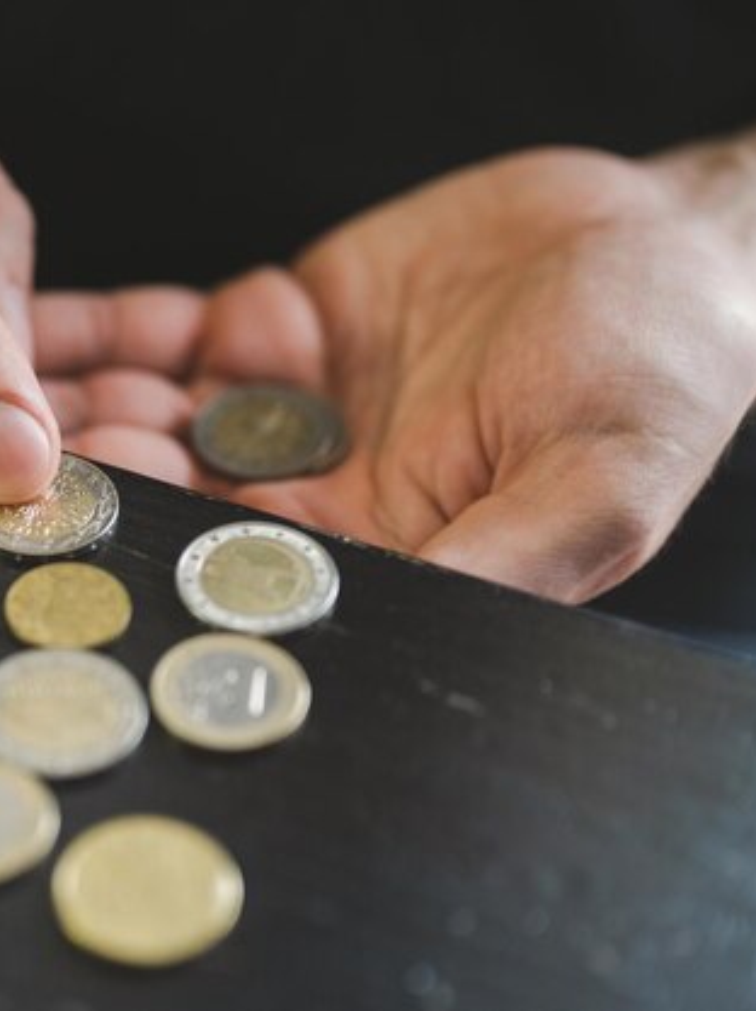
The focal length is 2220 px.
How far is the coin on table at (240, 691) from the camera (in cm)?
32.1
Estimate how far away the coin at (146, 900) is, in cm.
29.4
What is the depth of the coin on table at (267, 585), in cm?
34.0
